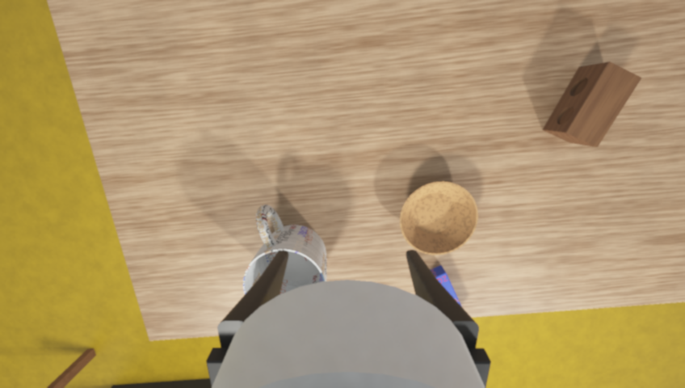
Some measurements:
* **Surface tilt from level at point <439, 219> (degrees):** 0
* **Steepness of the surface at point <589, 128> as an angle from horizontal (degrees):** 0
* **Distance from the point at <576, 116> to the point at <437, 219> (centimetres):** 15.8
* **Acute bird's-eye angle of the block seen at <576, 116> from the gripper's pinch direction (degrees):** 67
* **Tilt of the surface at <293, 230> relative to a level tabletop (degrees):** 86
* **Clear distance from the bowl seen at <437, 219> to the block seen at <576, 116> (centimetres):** 9.9
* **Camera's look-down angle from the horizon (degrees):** 75
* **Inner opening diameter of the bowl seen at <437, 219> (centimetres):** 7.7
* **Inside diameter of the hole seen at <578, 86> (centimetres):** 1.8
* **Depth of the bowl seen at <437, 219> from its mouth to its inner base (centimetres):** 1.9
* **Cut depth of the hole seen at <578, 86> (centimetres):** 0.5
